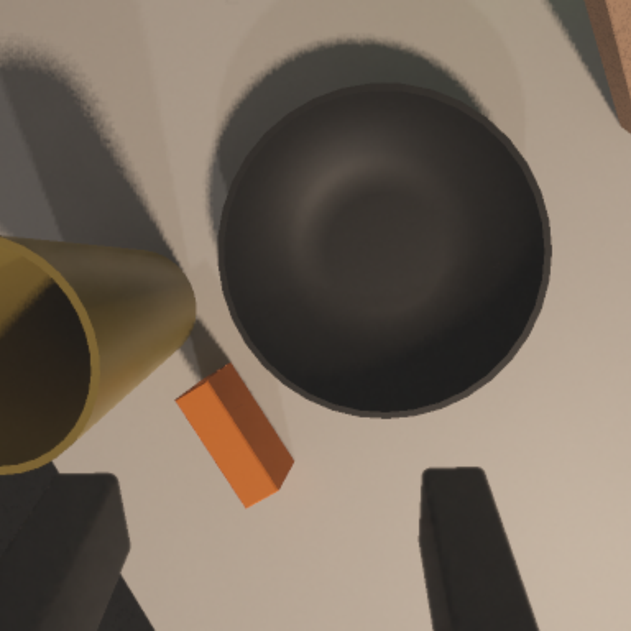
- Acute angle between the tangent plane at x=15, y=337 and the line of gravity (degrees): 6 degrees
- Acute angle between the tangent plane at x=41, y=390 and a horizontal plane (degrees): 84 degrees
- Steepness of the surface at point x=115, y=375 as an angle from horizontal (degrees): 84 degrees
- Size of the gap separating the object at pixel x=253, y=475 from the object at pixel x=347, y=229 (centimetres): 2.5cm
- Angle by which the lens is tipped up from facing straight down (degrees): 14 degrees
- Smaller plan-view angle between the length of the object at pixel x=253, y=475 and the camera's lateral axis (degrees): 57 degrees
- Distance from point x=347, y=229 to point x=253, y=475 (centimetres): 12.3cm
